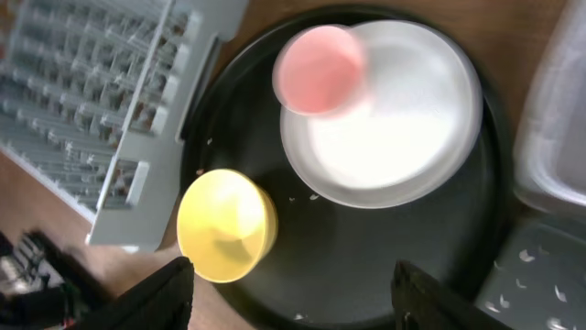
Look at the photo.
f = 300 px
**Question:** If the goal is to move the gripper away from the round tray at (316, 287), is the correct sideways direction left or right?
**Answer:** Left.

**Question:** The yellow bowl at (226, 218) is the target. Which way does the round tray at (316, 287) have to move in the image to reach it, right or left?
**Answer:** Left.

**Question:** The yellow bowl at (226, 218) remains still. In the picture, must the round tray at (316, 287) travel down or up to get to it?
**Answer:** Up.

